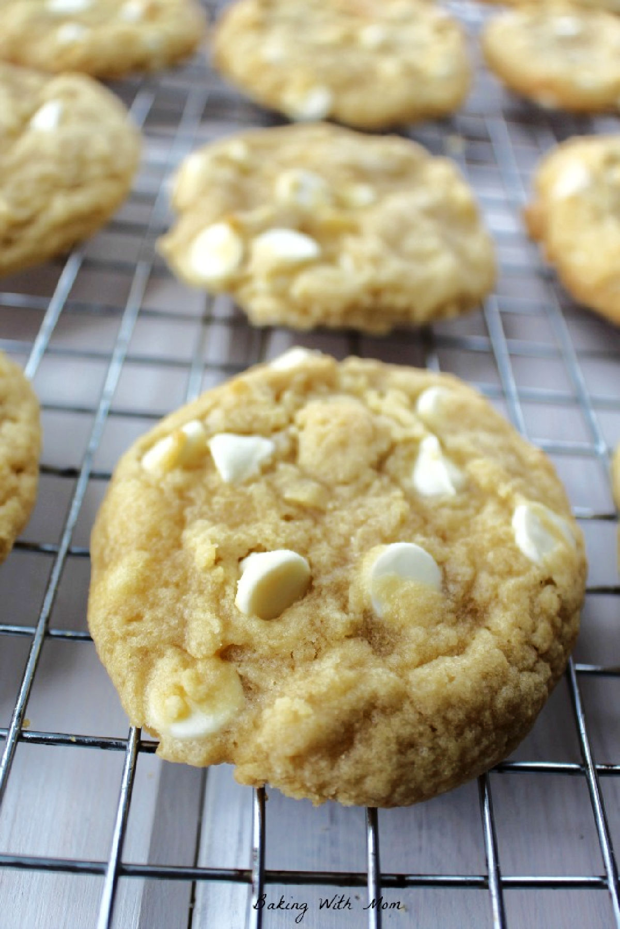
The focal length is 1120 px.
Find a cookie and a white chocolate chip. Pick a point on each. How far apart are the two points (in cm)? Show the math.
Cookie: pixel (337, 580), depth ≈ 15.6 cm
White chocolate chip: pixel (202, 711), depth ≈ 14.4 cm
Offset in the image plane ≈ 2.4 cm
Depth offset = 15.6 - 14.4 = 1.2 cm
Straight-line distance = sqrt(offset in the image plane^2 + depth offset^2) = sqrt(2.4^2 + 1.2^2) = 2.7 cm
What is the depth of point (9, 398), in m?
0.174
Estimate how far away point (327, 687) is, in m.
0.144
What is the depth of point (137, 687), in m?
0.147
